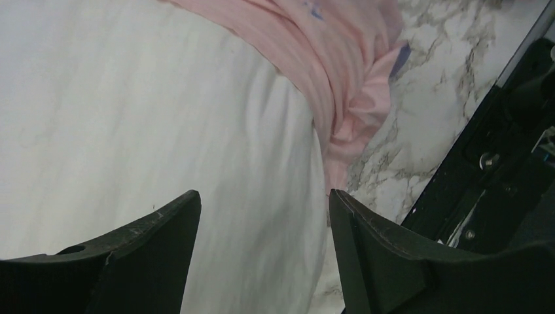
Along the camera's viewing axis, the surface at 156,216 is 10.4 cm out.
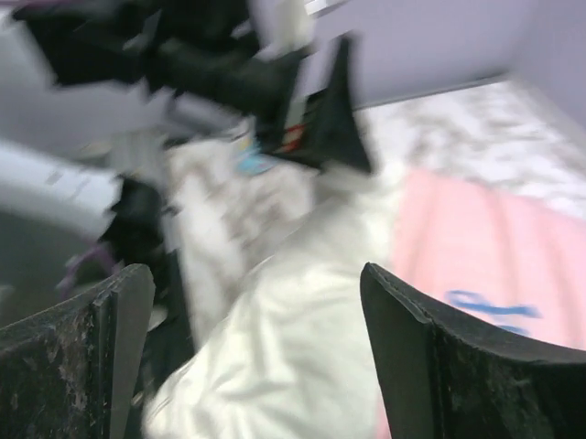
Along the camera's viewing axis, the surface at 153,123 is 72.9 cm out.
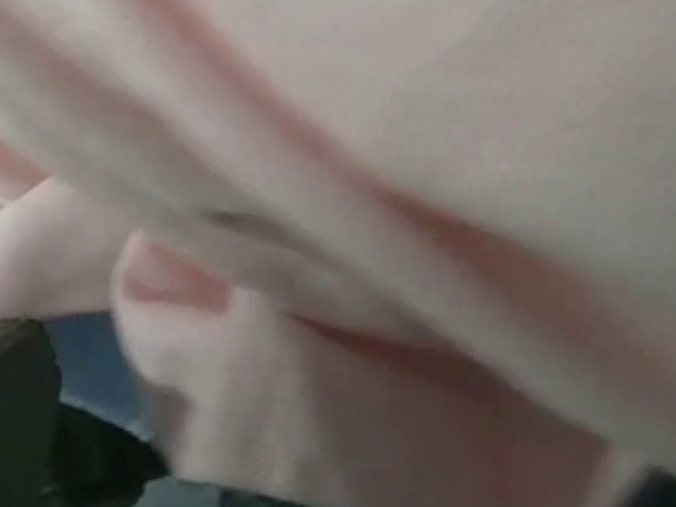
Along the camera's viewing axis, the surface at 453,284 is 7.4 cm out.
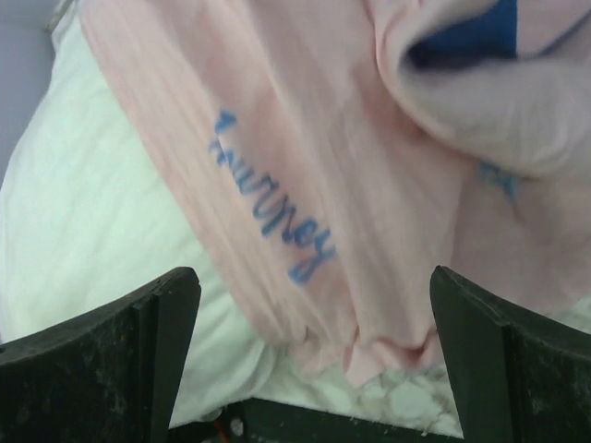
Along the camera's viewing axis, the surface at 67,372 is 7.8 cm out.
